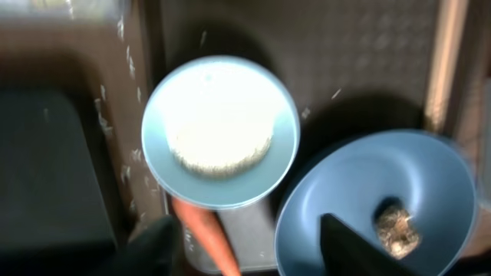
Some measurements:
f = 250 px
Q1. fingers to the dark blue dish at column 404, row 165 how far
[1] 341 millimetres
[2] 110 millimetres
[3] 160 millimetres
[4] 234 millimetres
A1. 4

Q2. What's the depth to the light blue cup at column 222, row 73?
[1] 212 millimetres
[2] 126 millimetres
[3] 45 millimetres
[4] 75 millimetres
A2. 1

Q3. wrist view, how much up or down to line the jaws with the light blue cup at column 222, row 73?
[1] down by 29 millimetres
[2] up by 29 millimetres
A3. 2

Q4. Sideways move to line up with the light blue cup at column 222, row 73, please.
[1] right by 20 millimetres
[2] left by 20 millimetres
A4. 2

